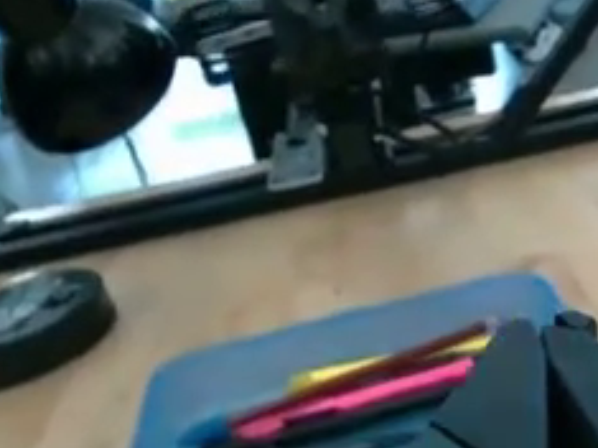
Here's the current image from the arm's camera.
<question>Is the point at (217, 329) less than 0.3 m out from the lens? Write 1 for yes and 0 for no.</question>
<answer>0</answer>
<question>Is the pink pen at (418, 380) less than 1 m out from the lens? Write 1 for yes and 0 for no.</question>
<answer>1</answer>
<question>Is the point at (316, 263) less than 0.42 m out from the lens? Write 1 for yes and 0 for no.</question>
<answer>0</answer>
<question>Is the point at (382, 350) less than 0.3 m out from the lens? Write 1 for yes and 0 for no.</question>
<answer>0</answer>
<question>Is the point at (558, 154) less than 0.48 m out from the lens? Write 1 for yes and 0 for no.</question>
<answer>0</answer>
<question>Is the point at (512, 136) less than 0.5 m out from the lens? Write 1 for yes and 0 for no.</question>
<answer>0</answer>
